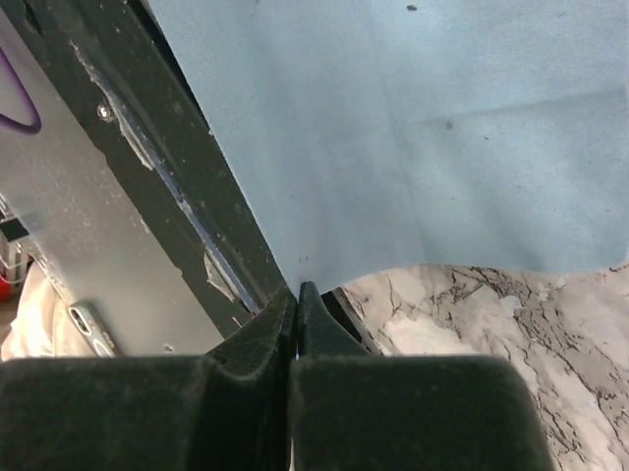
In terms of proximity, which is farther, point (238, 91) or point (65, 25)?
point (65, 25)

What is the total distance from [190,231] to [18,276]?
663mm

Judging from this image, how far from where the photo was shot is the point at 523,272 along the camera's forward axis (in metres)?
0.13

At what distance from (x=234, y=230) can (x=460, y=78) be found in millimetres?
150

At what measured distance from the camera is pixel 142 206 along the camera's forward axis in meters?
0.28

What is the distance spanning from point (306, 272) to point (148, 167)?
0.15 m

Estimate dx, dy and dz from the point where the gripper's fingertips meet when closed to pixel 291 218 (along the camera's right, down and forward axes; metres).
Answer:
(-0.004, -0.027, 0.002)

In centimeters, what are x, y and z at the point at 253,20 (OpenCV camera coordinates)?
(-2.4, -8.1, 14.2)

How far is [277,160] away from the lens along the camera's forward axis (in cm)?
15.0

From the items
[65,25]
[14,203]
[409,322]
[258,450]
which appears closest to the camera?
[258,450]

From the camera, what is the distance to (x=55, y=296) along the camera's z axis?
0.62 metres

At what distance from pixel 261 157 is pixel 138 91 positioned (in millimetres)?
122

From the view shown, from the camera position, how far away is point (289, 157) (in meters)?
0.15

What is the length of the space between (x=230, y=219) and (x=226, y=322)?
0.09 m

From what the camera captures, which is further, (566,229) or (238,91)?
(238,91)

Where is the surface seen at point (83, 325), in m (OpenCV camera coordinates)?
(-0.336, 0.125, 0.547)

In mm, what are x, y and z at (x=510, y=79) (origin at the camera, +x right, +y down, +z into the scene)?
(53, -44, 105)

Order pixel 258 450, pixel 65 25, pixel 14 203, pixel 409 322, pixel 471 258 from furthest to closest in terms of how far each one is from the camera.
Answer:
pixel 14 203 > pixel 65 25 > pixel 409 322 > pixel 471 258 > pixel 258 450

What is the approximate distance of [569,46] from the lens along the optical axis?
94mm

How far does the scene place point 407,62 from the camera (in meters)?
0.12

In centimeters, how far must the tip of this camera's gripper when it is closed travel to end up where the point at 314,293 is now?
2.6

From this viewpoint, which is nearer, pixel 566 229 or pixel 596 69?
pixel 596 69

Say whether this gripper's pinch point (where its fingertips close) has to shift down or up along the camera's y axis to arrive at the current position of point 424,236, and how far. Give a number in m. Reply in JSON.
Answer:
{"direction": "up", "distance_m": 0.020}

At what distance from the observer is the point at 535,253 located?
0.401 feet

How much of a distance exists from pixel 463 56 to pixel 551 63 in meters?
0.02

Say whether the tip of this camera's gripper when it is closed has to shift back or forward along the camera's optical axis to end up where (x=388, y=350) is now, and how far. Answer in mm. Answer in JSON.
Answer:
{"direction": "forward", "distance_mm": 38}

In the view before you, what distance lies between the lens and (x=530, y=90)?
4.05 inches
